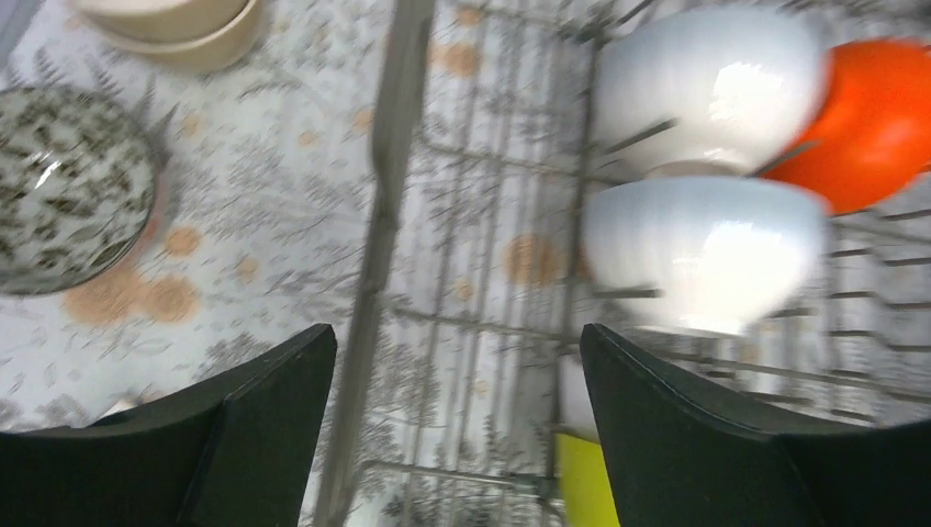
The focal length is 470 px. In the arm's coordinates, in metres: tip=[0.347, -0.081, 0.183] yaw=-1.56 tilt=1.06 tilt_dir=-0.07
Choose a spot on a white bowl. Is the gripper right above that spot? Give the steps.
White bowl: at (713, 238)
Going straight down, the gripper lands at: (426, 342)
Error right in the image ~ 0.116 m
Error up in the image ~ 0.042 m
Image right, in the arm's axes = (cos(yaw), sin(yaw)) = (cos(-1.56), sin(-1.56)) = (0.011, -1.000)
Image up, in the arm's axes = (-sin(yaw), cos(yaw)) = (1.000, 0.011)
Move = error right * image right + error up * image up = 0.116 * (0.011, -1.000) + 0.042 * (1.000, 0.011) = (0.043, -0.116) m
New position = tip + move = (0.347, -0.081) + (0.043, -0.116) = (0.390, -0.197) m
Distance to move = sqrt(0.043**2 + (-0.116)**2) = 0.124 m
Lined up (within 0.02 m)? 0.124 >= 0.02, so no
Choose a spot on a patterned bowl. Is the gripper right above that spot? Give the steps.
Patterned bowl: at (79, 169)
Going straight down, the gripper lands at: (426, 342)
Error right in the image ~ -0.222 m
Error up in the image ~ 0.104 m
Image right, in the arm's axes = (cos(yaw), sin(yaw)) = (cos(-1.56), sin(-1.56)) = (0.011, -1.000)
Image up, in the arm's axes = (-sin(yaw), cos(yaw)) = (1.000, 0.011)
Move = error right * image right + error up * image up = -0.222 * (0.011, -1.000) + 0.104 * (1.000, 0.011) = (0.102, 0.223) m
New position = tip + move = (0.347, -0.081) + (0.102, 0.223) = (0.449, 0.142) m
Distance to move = sqrt(0.102**2 + 0.223**2) = 0.245 m
Lined up (within 0.02 m)? 0.245 >= 0.02, so no
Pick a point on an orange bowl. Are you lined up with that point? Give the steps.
Orange bowl: at (867, 134)
Going straight down, the gripper lands at: (426, 342)
Error right in the image ~ 0.240 m
Error up in the image ~ 0.114 m
Image right, in the arm's axes = (cos(yaw), sin(yaw)) = (cos(-1.56), sin(-1.56)) = (0.011, -1.000)
Image up, in the arm's axes = (-sin(yaw), cos(yaw)) = (1.000, 0.011)
Move = error right * image right + error up * image up = 0.240 * (0.011, -1.000) + 0.114 * (1.000, 0.011) = (0.117, -0.239) m
New position = tip + move = (0.347, -0.081) + (0.117, -0.239) = (0.464, -0.320) m
Distance to move = sqrt(0.117**2 + (-0.239)**2) = 0.266 m
Lined up (within 0.02 m)? 0.266 >= 0.02, so no
